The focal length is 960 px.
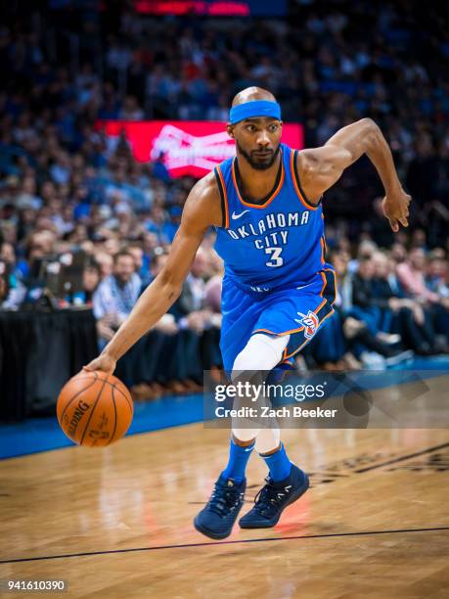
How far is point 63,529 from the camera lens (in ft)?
15.6

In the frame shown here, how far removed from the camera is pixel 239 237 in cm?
443

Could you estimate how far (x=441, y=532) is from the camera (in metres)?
4.50

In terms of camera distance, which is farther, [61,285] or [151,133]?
[151,133]

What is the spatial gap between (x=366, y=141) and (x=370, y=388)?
5671mm

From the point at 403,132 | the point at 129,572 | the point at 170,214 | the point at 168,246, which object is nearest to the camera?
the point at 129,572

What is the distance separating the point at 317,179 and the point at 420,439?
3.37 meters

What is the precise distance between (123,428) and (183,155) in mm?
12389

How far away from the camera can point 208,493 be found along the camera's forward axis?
551 cm

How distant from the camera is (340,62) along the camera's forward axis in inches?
780

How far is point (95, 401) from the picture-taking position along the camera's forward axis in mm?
4074

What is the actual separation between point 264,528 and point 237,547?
338mm

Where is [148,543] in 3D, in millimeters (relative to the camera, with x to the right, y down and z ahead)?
(-350, 1118, 4418)

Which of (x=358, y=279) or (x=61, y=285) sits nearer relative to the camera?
(x=61, y=285)

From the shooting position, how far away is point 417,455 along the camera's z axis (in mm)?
6598

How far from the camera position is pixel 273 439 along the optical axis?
15.0 feet

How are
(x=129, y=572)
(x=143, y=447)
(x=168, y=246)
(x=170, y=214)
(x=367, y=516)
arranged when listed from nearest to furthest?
(x=129, y=572) < (x=367, y=516) < (x=143, y=447) < (x=168, y=246) < (x=170, y=214)

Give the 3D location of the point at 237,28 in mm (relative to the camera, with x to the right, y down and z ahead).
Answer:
(259, -5519, 19672)

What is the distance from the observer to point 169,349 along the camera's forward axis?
10133mm

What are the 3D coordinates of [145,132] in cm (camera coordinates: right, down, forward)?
(-133, -279, 1612)

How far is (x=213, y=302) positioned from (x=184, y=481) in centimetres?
448

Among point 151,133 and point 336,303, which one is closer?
point 336,303

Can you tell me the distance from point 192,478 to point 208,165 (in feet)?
35.2
